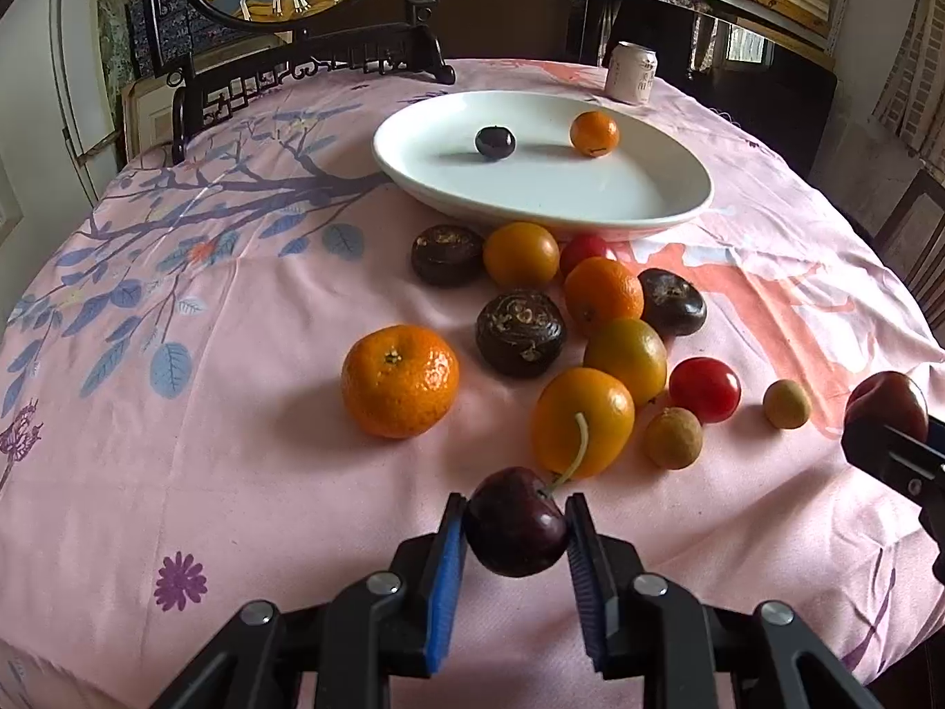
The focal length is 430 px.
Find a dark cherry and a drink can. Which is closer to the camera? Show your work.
Dark cherry: pixel (516, 530), depth ~ 10.1 cm
Drink can: pixel (631, 70), depth ~ 43.2 cm
Comparison: 10.1 < 43.2
Closer to the camera: dark cherry
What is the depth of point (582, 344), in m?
0.199
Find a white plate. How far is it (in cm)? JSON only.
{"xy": [650, 183], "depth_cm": 30.0}
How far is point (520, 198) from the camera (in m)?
0.261
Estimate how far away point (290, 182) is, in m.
0.275
